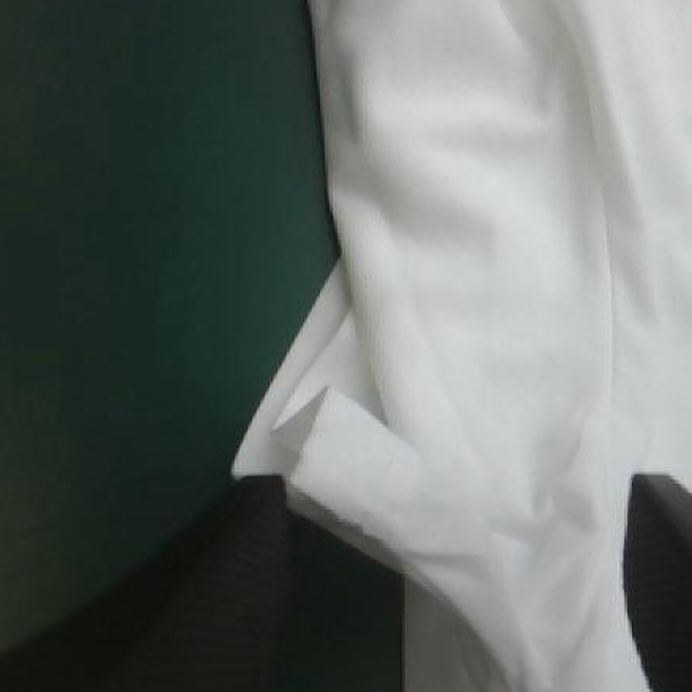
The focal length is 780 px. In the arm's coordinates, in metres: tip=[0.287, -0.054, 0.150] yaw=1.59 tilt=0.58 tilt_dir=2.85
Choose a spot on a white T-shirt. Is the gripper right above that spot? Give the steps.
White T-shirt: pixel (653, 219)
Where the gripper would land: (430, 516)
Error right in the picture ≈ 0.067 m
Error up in the picture ≈ 0.073 m
Picture right, in the arm's axes = (cos(yaw), sin(yaw)) = (cos(1.59), sin(1.59)) = (-0.019, 1.000)
Picture up, in the arm's axes = (-sin(yaw), cos(yaw)) = (-1.000, -0.019)
Move = error right × picture right + error up × picture up = 0.067 × (-0.019, 1.000) + 0.073 × (-1.000, -0.019) = (-0.074, 0.066) m
Target = tip + move = (0.287, -0.054) + (-0.074, 0.066) = (0.213, 0.012) m
Distance to move = √((-0.074)² + 0.066²) = 0.099 m
Lined up (within 0.02 m)? 0.099 ≥ 0.02, so no
